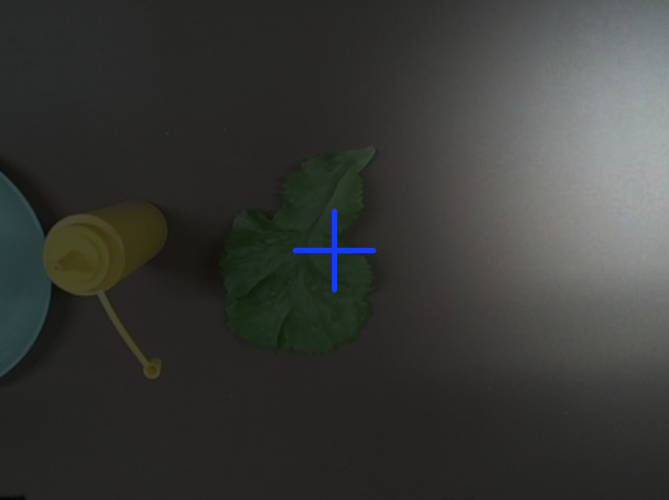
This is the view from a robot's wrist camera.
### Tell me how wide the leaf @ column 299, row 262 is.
Best guess: 10.0 centimeters.

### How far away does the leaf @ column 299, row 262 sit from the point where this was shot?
Estimated at 53.2 centimeters.

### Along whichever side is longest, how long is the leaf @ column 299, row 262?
It's 14.4 centimeters long.

